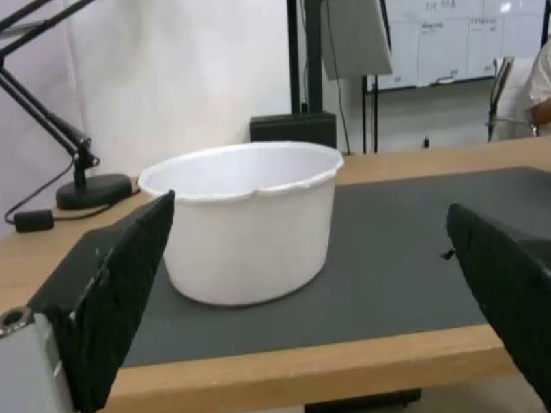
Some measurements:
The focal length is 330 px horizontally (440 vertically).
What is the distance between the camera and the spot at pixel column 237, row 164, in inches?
19.5 in.
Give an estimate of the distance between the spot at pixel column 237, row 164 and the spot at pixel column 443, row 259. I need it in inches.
11.6 in.
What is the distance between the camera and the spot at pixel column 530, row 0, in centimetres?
283.3 cm.
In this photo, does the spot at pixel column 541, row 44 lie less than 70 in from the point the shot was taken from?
No.
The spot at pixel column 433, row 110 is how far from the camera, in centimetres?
310.4 cm.
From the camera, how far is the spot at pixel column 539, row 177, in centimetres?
59.9 cm.
